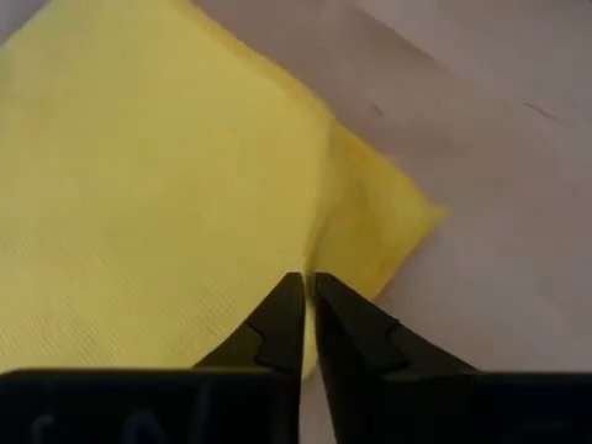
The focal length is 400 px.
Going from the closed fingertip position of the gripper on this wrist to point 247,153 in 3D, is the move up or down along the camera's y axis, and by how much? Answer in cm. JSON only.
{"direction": "up", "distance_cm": 4.7}

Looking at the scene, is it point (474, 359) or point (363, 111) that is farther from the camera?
point (363, 111)

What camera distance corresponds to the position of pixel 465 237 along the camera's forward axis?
0.14 metres

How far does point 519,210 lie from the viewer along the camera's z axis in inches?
5.59

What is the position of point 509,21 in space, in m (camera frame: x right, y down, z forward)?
(0.086, -0.080, 0.163)

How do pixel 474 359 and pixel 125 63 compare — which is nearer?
pixel 474 359

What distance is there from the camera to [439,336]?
0.13 meters

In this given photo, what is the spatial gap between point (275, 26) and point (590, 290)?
156 mm

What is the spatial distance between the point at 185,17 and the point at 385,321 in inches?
6.64

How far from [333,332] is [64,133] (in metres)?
0.15

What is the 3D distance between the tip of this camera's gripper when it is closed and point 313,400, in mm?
44

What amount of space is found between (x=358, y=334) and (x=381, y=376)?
0.01 meters

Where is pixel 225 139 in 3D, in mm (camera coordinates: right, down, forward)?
(-29, -33, 162)

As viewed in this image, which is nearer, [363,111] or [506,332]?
[506,332]

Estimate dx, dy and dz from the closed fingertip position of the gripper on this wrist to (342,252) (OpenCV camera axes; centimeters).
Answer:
(1.1, -0.9, 3.5)

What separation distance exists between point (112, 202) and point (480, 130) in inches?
5.74

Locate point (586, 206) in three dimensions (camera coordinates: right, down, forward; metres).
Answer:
(0.099, -0.005, 0.140)

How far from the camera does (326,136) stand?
0.16 metres

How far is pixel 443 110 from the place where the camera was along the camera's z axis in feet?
0.51

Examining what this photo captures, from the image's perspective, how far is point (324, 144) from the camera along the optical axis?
0.16 metres

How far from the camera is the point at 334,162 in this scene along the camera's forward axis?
6.05 inches

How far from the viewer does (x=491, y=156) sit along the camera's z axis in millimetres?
148

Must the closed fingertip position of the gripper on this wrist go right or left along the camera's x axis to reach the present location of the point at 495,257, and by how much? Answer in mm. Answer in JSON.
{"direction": "right", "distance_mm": 62}

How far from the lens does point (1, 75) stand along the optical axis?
184mm
